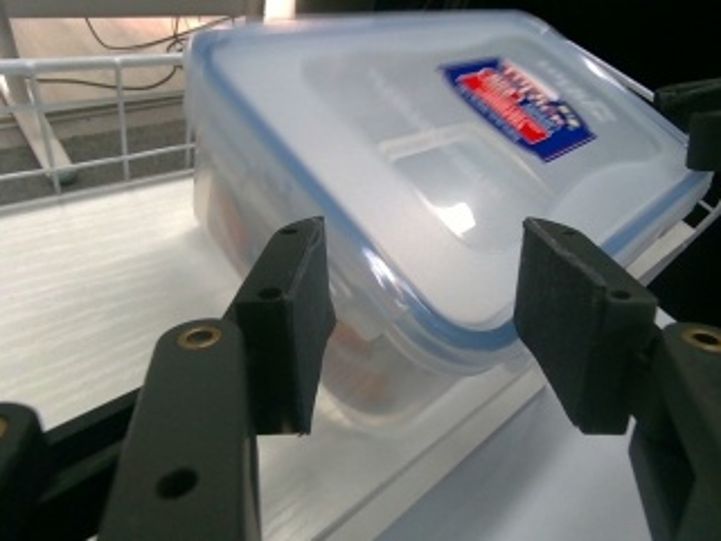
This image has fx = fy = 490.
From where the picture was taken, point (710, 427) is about 58 mm away.
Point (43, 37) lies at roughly 1615 mm from the camera.
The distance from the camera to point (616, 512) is 374 mm.
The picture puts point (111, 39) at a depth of 1750 mm.
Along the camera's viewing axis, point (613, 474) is 397 mm out.
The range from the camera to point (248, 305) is 79 mm.
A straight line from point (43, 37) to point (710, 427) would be 2026 mm long.
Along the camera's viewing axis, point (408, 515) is 337 mm out.
